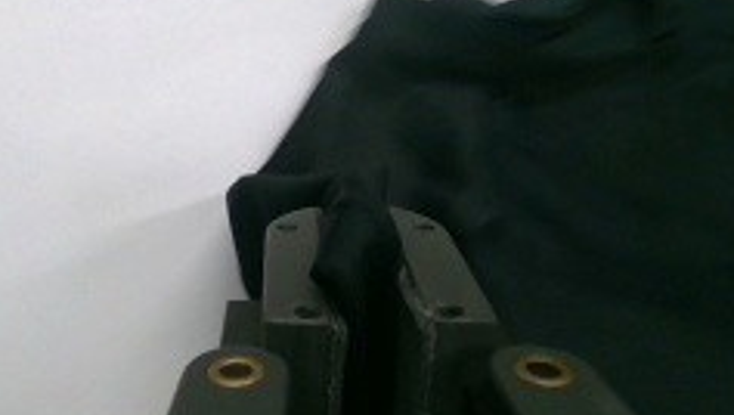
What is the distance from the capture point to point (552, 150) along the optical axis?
0.223 meters

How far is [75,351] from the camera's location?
0.522 feet

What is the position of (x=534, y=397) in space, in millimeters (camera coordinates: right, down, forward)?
(15, 17, 63)

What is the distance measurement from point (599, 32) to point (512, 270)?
0.122m

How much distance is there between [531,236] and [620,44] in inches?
3.88

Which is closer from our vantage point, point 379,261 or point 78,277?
point 379,261

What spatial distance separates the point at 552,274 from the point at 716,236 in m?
0.055

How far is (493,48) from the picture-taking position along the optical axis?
0.241 m

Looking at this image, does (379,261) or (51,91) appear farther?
(51,91)

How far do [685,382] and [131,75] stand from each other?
0.189 meters

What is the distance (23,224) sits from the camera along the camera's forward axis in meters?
0.178

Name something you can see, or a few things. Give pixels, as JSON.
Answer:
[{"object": "black fabric", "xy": [360, 261]}]

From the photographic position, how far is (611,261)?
201 millimetres

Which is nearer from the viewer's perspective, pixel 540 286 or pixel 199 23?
pixel 540 286

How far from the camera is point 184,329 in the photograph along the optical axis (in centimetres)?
16.9

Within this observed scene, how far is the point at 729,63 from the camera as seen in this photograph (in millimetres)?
266

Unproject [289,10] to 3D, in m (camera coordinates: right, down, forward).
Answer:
(-0.031, -0.076, 0.261)

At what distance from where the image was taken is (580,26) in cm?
27.3
